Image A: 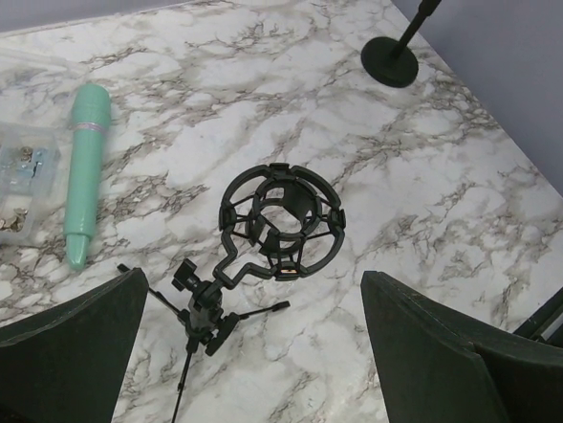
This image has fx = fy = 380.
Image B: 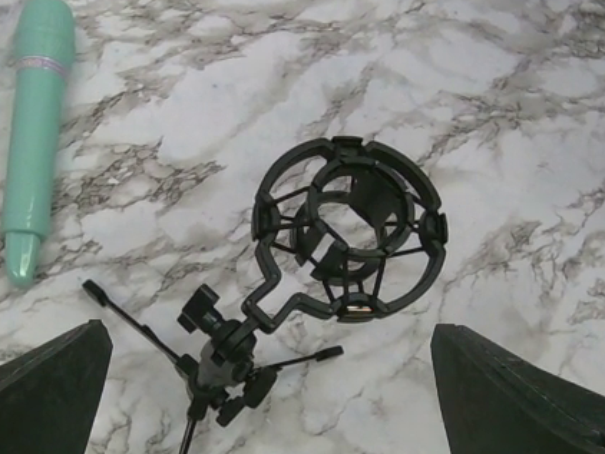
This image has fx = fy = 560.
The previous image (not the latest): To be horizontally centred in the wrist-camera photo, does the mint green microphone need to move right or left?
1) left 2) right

2

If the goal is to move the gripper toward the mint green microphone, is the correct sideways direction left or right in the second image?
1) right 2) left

2

